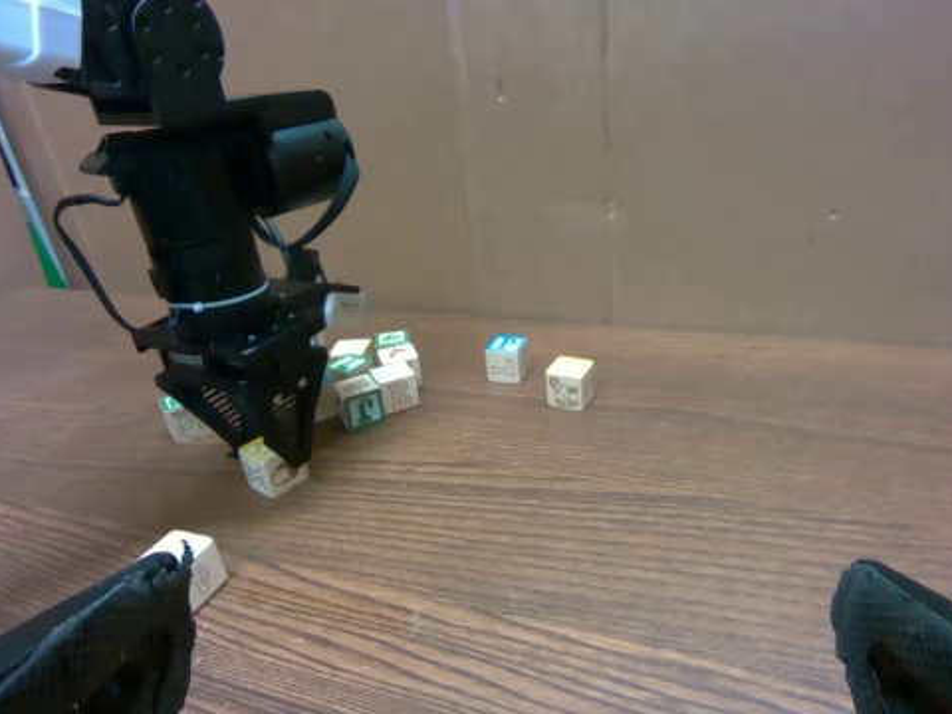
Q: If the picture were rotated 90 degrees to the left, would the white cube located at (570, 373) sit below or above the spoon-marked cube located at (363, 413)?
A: above
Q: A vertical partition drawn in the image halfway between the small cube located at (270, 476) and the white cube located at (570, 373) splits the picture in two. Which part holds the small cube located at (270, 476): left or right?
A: left
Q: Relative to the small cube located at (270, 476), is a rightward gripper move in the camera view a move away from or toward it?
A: away from
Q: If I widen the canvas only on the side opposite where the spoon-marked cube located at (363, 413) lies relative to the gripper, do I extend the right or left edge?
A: right
